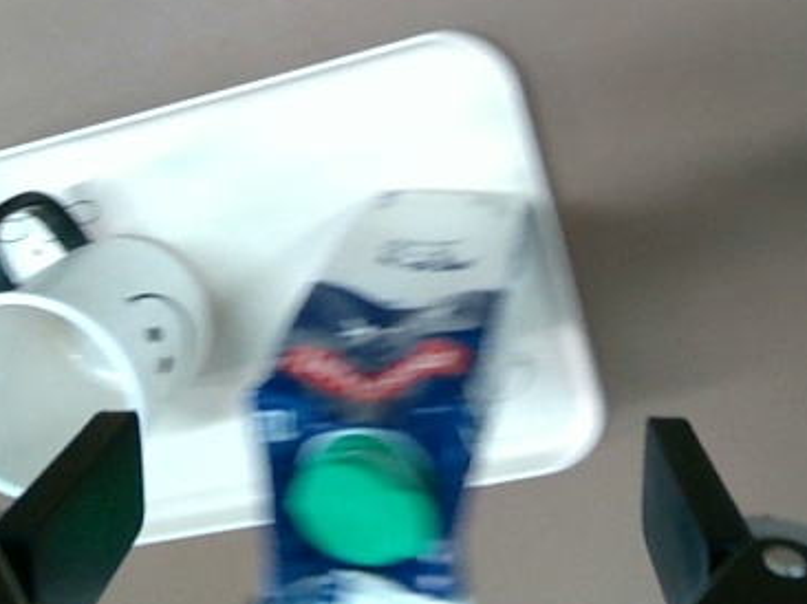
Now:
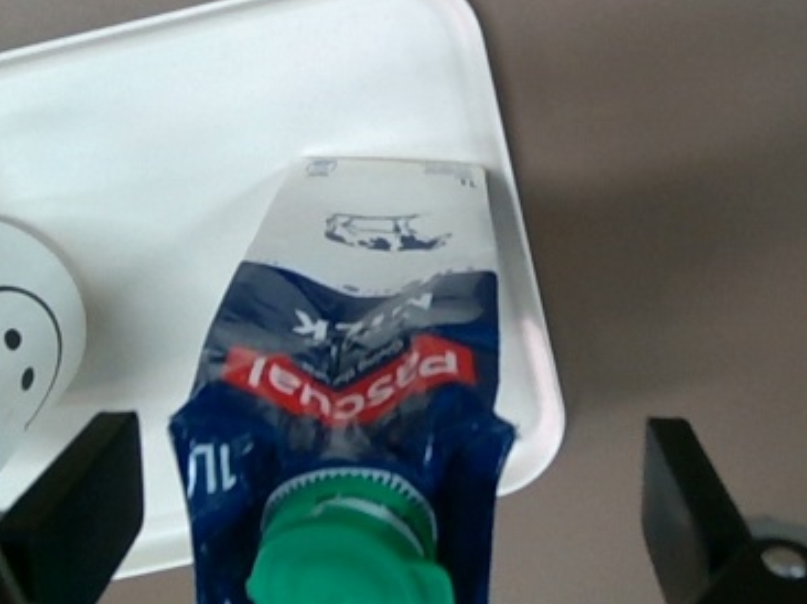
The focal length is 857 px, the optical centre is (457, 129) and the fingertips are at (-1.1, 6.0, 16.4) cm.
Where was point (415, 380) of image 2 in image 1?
[425, 370]
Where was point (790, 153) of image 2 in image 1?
[803, 176]
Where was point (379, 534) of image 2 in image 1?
[388, 474]
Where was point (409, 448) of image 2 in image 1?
[417, 417]
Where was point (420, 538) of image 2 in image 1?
[416, 478]
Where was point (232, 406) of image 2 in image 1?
[293, 386]
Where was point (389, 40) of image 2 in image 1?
[443, 94]
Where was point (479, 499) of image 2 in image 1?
[456, 457]
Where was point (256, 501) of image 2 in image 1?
[308, 449]
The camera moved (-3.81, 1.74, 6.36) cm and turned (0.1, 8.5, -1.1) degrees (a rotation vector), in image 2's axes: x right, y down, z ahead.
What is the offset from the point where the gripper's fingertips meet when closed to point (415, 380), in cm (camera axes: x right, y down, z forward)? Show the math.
Same point in image 1: (425, 370)
Lens distortion: small
With the camera's turn undone = (425, 370) rotated by (-0.1, -8.5, 1.1) degrees = (291, 374)
Parallax in x = 291 - 415 = -124 px
Pixels from centre = 291 - 457 = -166 px
Depth = (focal length × move right - pixels from centre × move ahead) / parallax = (857 × (-3.81) - (-166) × 6.36) / (-124) = (-3265.17 - (-1055.76)) / (-124) = -2209.41 / (-124) = 17.8 cm
Right of the camera = (x - centre x) × depth / focal length = (415 - 457) × 17.8 / 857 = -0.9 cm
Down from the camera = (y - centre y) × depth / focal length = (380 - 129) × 17.8 / 857 = 5.2 cm
From the fingertips = (right, down, depth) - fingertips = (-0.9, 5.2, 17.8) - (-1.1, 6.0, 16.4) = (0.2, -0.8, 1.4) cm
Would closing now pinch that exact spot? maybe
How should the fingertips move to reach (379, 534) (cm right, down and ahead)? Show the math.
Same point in image 1: (388, 474)
Lens distortion: small
With the camera's turn undone = (388, 474) rotated by (-0.1, -8.5, 1.1) degrees = (251, 481)
Parallax in x = 251 - 379 = -128 px
Pixels from centre = 251 - 457 = -206 px
Depth = (focal length × move right - pixels from centre × move ahead) / parallax = (857 × (-3.81) - (-206) × 6.36) / (-128) = (-3265.17 - (-1310.16)) / (-128) = -1955.01 / (-128) = 15.3 cm
Right of the camera = (x - centre x) × depth / focal length = (379 - 457) × 15.3 / 857 = -1.4 cm
Down from the camera = (y - centre y) × depth / focal length = (534 - 129) × 15.3 / 857 = 7.2 cm
From the fingertips = (right, down, depth) - fingertips = (-1.4, 7.2, 15.3) - (-1.1, 6.0, 16.4) = (-0.3, 1.2, -1.1) cm
Would closing now pinch that exact spot? maybe
